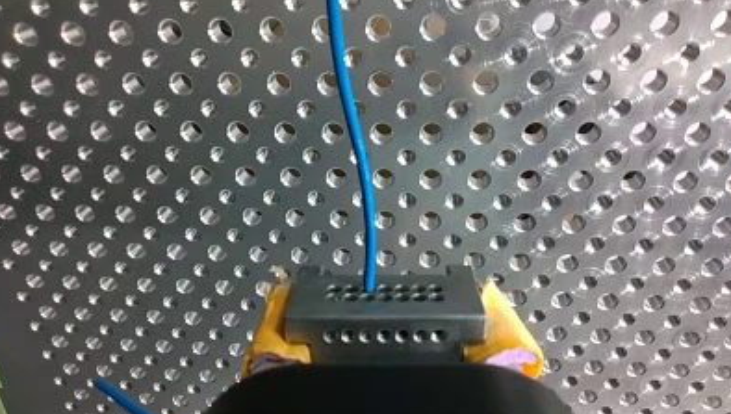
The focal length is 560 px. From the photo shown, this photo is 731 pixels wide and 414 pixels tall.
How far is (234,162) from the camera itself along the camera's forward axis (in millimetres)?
242

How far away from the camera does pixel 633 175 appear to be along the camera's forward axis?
229 mm

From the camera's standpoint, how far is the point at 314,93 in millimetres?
223

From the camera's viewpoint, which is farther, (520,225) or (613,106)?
(520,225)

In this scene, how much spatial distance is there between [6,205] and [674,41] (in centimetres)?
29.5

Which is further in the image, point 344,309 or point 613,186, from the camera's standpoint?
point 613,186

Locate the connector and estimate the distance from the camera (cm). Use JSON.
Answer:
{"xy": [384, 301], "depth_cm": 11.7}

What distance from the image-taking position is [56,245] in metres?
0.28

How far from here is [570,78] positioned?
0.21 metres

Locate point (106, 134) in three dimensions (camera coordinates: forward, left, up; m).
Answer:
(0.245, 0.112, 0.031)

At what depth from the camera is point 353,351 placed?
11.5 cm

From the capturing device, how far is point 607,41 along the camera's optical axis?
0.661 ft

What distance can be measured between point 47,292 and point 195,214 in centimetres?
10.1

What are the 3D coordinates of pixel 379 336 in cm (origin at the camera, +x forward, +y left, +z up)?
(11.4, -0.3, -2.7)

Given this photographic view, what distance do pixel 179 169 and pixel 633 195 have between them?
0.630 feet

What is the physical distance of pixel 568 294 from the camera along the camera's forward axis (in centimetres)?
25.3

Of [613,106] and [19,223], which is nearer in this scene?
[613,106]

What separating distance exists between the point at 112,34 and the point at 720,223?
25.6 cm
